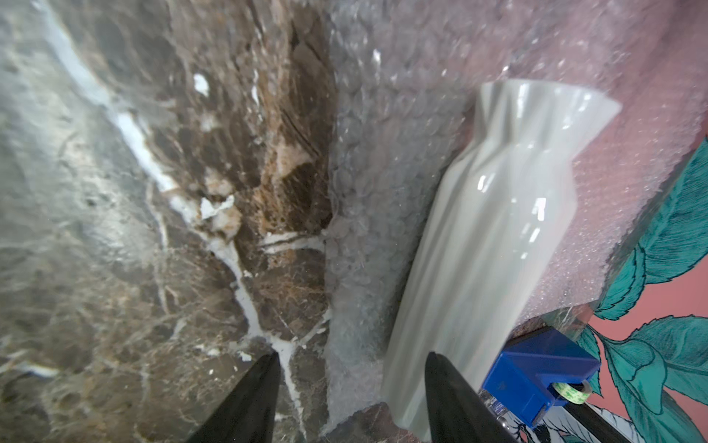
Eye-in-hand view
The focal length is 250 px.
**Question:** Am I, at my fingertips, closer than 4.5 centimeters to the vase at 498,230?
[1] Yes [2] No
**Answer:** 2

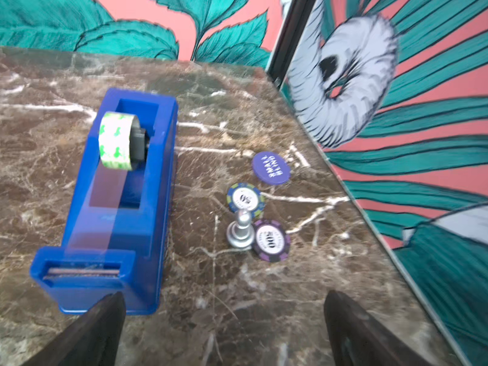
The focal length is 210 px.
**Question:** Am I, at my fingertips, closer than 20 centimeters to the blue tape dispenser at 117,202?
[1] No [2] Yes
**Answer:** 2

